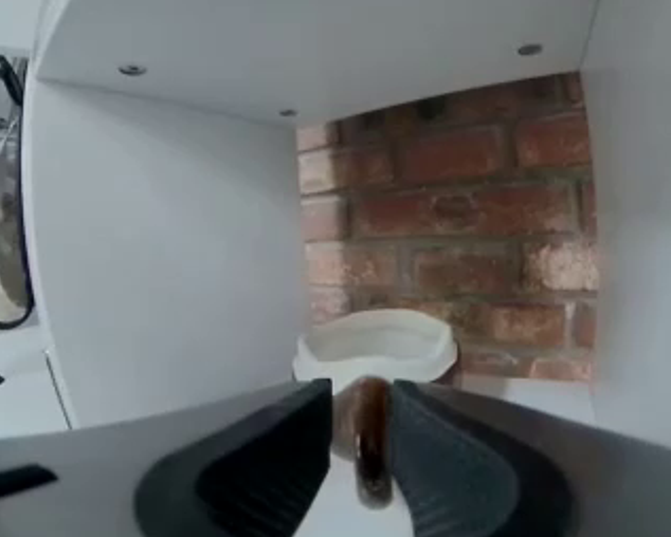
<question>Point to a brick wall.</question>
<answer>(458, 237)</answer>
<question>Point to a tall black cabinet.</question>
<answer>No tall black cabinet in view.</answer>
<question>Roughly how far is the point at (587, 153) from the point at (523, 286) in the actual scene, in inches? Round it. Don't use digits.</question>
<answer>Five inches.</answer>
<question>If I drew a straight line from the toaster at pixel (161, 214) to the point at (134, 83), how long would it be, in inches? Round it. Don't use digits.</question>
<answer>No toaster in this image.</answer>
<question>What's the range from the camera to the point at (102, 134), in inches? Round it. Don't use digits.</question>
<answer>Six inches.</answer>
